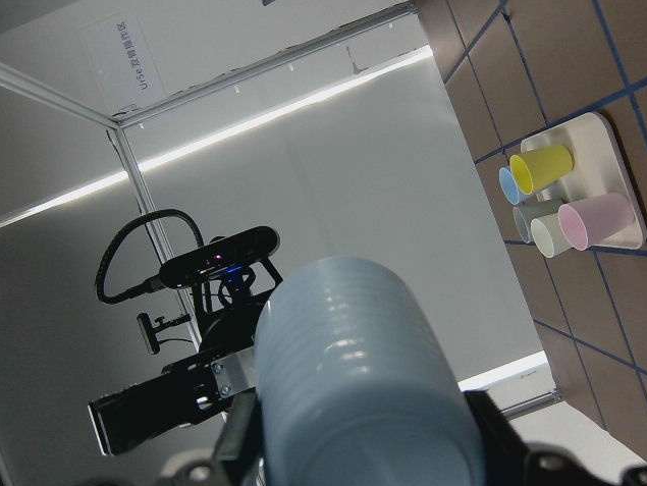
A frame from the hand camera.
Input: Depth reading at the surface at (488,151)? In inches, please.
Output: 46.6
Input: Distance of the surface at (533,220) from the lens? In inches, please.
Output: 33.6
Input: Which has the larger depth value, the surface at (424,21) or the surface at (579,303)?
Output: surface at (424,21)
